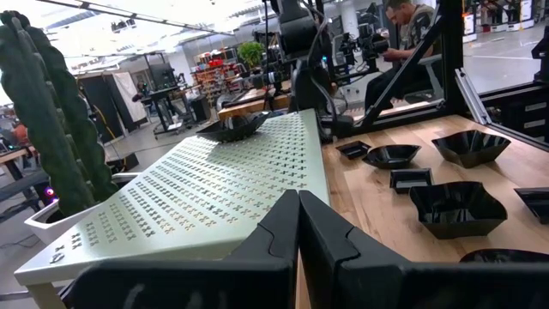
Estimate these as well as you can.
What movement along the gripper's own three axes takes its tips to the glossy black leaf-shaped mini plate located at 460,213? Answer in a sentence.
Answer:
Move the gripper 28.0 cm to the right, 17.7 cm down and 28.4 cm forward.
